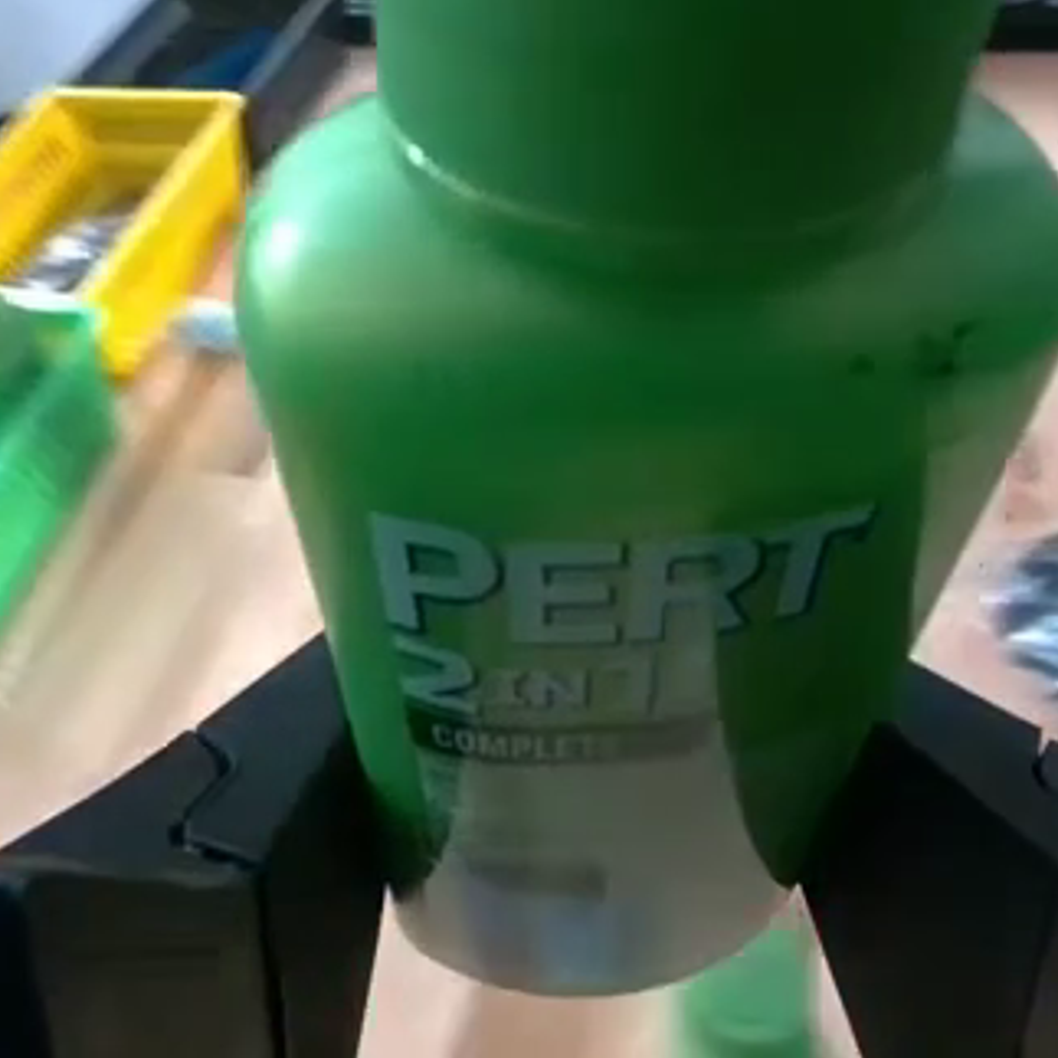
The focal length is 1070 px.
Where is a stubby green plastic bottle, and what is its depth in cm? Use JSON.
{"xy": [660, 293], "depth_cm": 4.6}
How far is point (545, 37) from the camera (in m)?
0.040
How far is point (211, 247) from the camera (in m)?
0.514
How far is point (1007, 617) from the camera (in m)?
0.326
